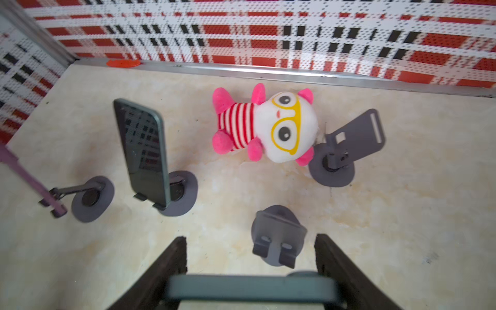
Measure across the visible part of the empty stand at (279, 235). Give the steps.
Physical size: about 6.3 cm
Edge pixels: (251, 228), (303, 242)
Apparent size = sqrt((303 - 251)^2 + (242 - 228)^2) = 54 px
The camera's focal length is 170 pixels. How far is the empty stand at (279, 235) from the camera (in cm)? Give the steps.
Depth = focal length * physical size / apparent size = 170 * 6.3 / 54 = 19.8 cm
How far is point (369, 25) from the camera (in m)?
0.35
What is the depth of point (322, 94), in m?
0.39
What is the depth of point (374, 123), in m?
0.22
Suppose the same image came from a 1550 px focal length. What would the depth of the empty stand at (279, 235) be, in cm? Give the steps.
Depth = focal length * physical size / apparent size = 1550 * 6.3 / 54 = 180.8 cm
